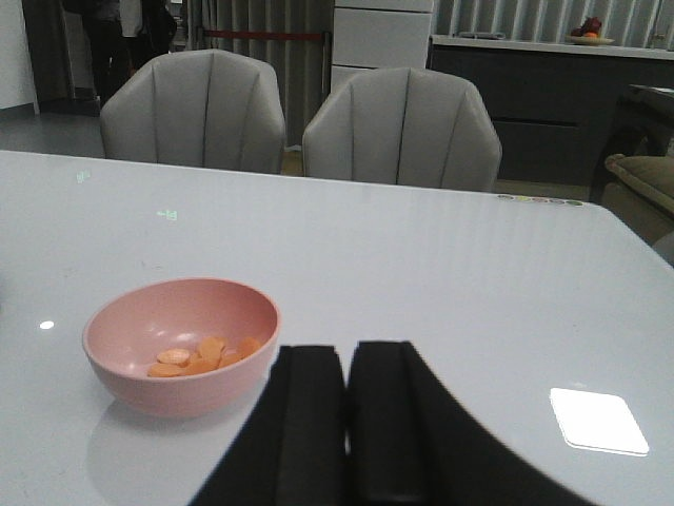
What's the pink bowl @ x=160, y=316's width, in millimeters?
121
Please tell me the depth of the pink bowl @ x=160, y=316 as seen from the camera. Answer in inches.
16.3
